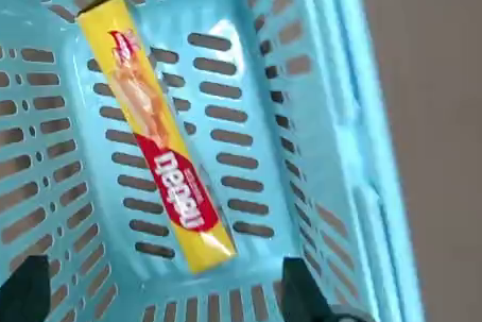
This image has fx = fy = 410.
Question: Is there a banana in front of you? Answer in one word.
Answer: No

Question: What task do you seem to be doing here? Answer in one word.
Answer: Packing

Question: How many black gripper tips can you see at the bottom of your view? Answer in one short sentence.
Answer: There are two black gripper tips.

Question: the blue basket seen at <363, 137> less than 0.068 meters from the end effector fingertips
Answer: No.

